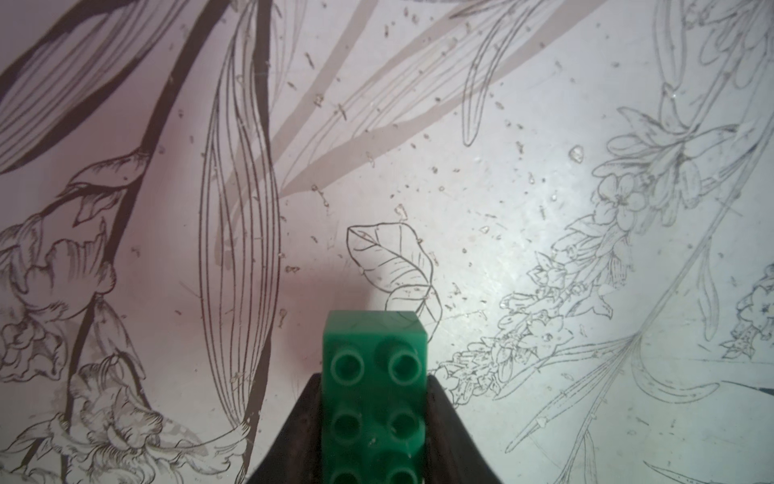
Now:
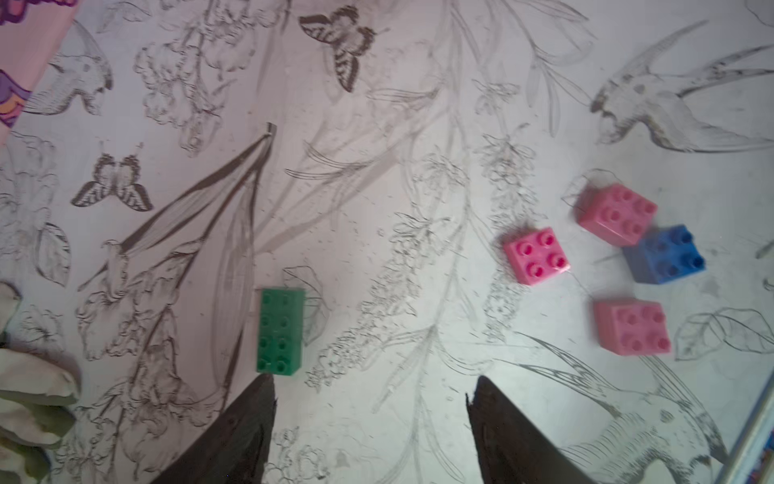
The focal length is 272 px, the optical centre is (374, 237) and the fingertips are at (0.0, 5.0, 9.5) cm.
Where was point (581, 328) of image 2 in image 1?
out of view
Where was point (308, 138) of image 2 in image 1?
out of view
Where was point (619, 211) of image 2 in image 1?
out of view
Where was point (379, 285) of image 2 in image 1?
[551, 263]
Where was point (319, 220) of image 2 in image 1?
[436, 116]
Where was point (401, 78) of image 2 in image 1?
out of view
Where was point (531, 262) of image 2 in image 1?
out of view
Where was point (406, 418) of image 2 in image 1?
[557, 456]
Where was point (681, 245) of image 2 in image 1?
out of view
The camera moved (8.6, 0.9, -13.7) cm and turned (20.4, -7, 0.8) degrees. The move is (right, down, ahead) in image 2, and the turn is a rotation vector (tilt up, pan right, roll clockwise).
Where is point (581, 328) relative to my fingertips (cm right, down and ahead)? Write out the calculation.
Same point in image 1: out of view, so can't triangulate
Depth ≈ 21.1 cm
Right of the camera ≈ 16.1 cm
Down from the camera ≈ 6.6 cm
From the fingertips = (right, down, depth) − fingertips = (16.1, 6.6, 21.1) − (0.0, 5.0, 9.5) = (16.1, 1.6, 11.6) cm
Between the fingers? no
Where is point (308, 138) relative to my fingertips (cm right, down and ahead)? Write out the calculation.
Same point in image 1: out of view, so can't triangulate
Depth ≈ 25.4 cm
Right of the camera ≈ -6.2 cm
Down from the camera ≈ -8.6 cm
From the fingertips = (right, down, depth) − fingertips = (-6.2, -8.6, 25.4) − (0.0, 5.0, 9.5) = (-6.2, -13.6, 15.9) cm
Between the fingers? no
